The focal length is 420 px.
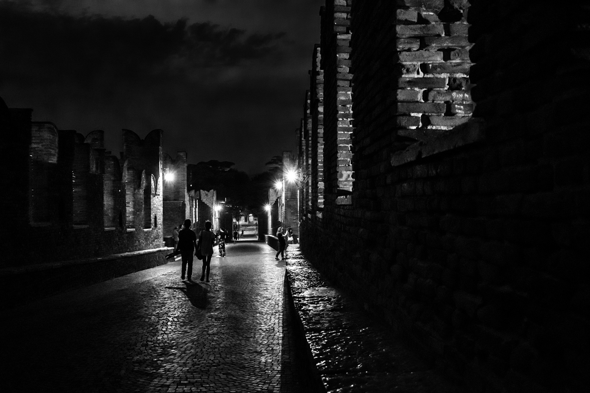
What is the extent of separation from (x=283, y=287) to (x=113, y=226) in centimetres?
937

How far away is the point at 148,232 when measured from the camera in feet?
68.6

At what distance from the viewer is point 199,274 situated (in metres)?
12.7

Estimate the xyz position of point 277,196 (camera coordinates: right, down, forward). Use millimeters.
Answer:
(-1524, 16, 37281)

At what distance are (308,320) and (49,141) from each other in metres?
10.6

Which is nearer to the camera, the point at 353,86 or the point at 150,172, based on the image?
the point at 353,86

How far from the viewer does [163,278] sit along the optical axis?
1205 centimetres

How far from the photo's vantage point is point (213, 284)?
10703mm

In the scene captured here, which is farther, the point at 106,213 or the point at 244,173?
the point at 244,173

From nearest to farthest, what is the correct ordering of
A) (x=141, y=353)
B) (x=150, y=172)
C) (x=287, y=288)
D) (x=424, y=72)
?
(x=424, y=72), (x=141, y=353), (x=287, y=288), (x=150, y=172)

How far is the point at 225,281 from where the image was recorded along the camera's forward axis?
11.1 m

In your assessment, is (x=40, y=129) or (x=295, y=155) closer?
(x=40, y=129)

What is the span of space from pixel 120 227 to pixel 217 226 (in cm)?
3199

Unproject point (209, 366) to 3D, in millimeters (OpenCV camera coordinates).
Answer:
(-921, 1844, 4582)

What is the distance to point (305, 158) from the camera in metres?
13.6

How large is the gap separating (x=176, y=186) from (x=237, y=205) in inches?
1379

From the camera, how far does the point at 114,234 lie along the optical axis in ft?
54.1

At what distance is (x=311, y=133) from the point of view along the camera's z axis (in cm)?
1099

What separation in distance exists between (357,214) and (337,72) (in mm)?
2796

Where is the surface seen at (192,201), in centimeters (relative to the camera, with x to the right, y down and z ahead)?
(-821, 42, 3378)

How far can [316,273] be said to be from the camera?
7922 mm

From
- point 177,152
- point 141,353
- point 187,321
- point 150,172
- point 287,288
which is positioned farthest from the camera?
point 177,152

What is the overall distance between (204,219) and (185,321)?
113 ft
